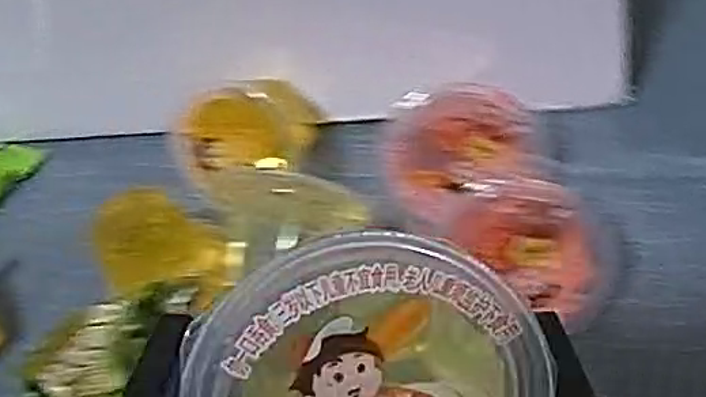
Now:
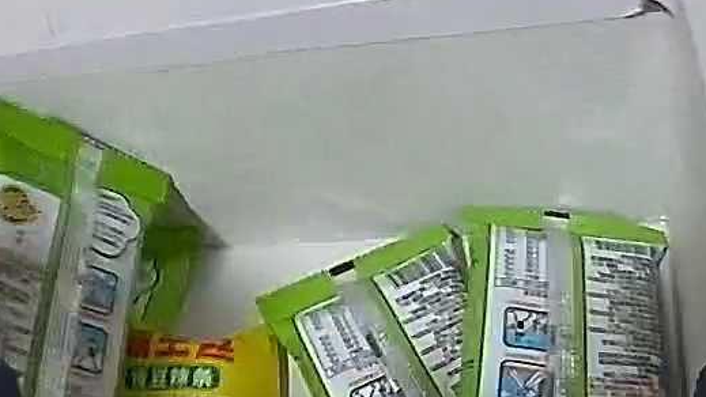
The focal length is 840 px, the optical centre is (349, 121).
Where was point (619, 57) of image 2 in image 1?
out of view
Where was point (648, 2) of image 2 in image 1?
out of view
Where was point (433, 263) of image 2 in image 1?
out of view
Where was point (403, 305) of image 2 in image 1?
out of view
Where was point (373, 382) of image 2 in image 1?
out of view
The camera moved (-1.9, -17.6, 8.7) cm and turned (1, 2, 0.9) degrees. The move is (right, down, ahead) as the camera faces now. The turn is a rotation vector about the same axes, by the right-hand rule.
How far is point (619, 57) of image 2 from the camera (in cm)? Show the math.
Match in image 1: out of view, so can't triangulate
Estimated depth: about 25.9 cm
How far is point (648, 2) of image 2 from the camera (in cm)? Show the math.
Match in image 1: out of view, so can't triangulate
Estimated depth: about 24.4 cm
